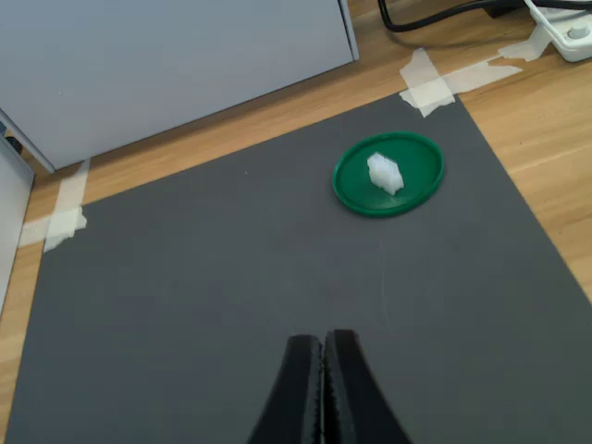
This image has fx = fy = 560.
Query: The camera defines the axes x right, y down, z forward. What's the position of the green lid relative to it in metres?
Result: (0.097, -0.035, 0.435)
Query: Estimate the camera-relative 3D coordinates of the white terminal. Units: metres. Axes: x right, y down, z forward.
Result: (0.067, -0.037, 0.430)
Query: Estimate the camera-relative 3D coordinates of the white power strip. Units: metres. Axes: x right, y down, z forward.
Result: (0.227, -0.158, 0.473)
